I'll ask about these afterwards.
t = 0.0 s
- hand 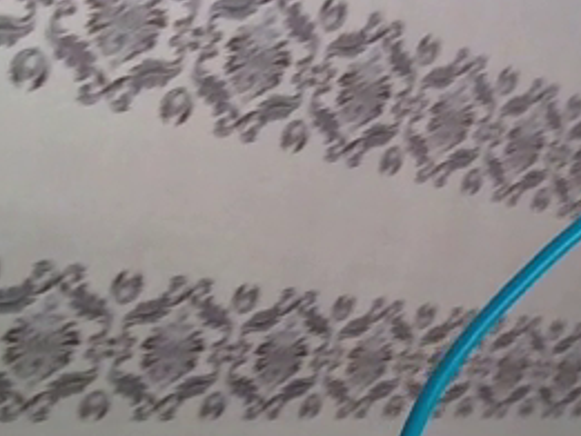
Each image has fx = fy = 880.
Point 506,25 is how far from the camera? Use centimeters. Approximately 44.1 cm.
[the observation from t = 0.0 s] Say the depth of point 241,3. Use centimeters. Estimated at 36.1 cm.
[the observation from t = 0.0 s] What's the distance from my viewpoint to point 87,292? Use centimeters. About 36.5 cm from the camera.
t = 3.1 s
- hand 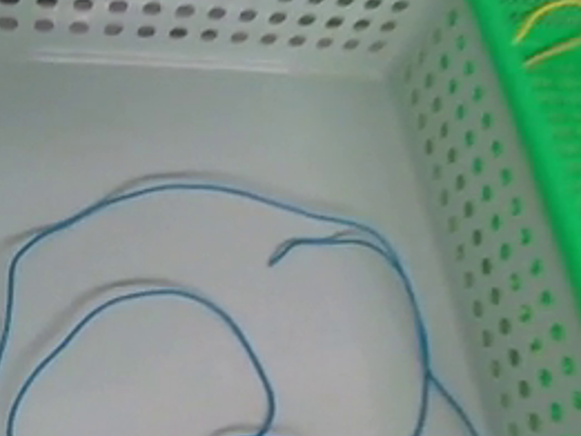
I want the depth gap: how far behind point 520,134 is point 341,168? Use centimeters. Looks like 7.1 cm.
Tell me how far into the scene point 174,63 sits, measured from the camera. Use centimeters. Its depth is about 43.1 cm.
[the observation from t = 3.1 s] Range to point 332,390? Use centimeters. Roughly 37.8 cm from the viewpoint.
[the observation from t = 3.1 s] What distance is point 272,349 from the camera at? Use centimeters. It's 37.9 cm away.
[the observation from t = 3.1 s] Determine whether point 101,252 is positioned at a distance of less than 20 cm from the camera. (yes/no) no
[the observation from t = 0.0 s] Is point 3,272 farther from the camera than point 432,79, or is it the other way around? Farther: point 432,79
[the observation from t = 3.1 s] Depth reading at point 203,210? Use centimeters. Depth: 40.1 cm.
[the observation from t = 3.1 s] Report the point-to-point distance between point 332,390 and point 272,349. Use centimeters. The distance is about 3.1 cm.
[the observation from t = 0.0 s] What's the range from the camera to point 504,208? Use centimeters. About 48.3 cm.
